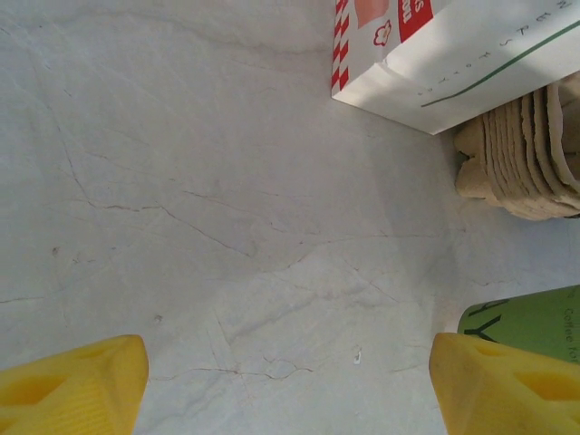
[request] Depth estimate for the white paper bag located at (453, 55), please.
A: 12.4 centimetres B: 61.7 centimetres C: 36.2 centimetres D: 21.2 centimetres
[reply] D
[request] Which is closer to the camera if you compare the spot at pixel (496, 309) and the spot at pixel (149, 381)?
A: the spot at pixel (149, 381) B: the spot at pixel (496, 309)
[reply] A
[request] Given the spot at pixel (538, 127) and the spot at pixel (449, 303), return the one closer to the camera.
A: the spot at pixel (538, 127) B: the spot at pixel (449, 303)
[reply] A
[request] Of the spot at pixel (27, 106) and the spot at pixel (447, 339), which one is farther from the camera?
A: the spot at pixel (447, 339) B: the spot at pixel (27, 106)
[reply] B
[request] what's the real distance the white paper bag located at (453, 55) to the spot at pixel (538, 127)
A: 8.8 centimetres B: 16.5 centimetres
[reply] A
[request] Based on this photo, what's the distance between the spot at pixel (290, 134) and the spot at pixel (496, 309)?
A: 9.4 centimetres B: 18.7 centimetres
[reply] B
